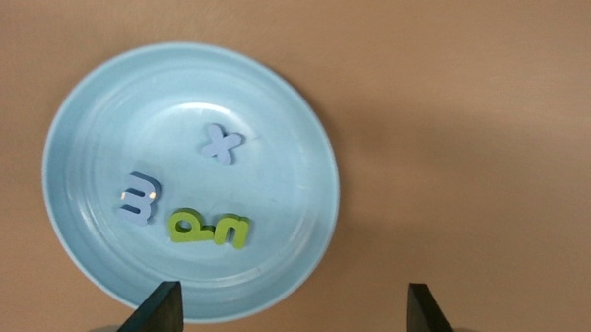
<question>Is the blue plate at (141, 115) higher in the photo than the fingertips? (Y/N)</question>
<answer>Y.</answer>
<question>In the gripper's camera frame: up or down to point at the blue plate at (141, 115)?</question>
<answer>Up from the camera's view.</answer>
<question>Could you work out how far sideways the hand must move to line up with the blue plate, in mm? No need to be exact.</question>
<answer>115 mm left to line up with the blue plate.</answer>
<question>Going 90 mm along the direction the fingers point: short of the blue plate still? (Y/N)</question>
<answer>Y</answer>
